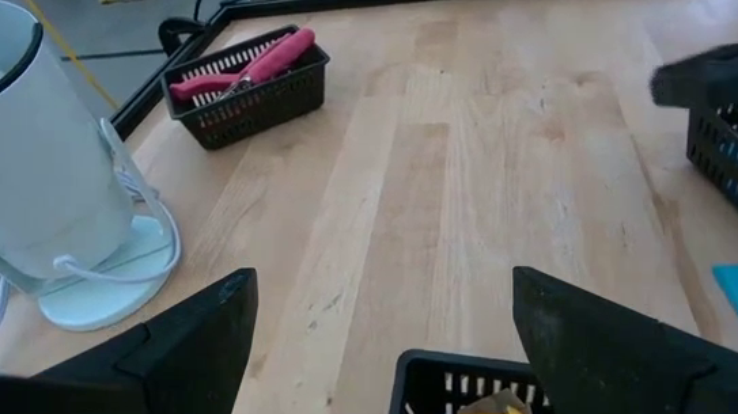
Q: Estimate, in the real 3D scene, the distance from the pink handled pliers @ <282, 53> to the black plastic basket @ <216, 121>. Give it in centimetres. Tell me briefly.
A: 9.6 cm
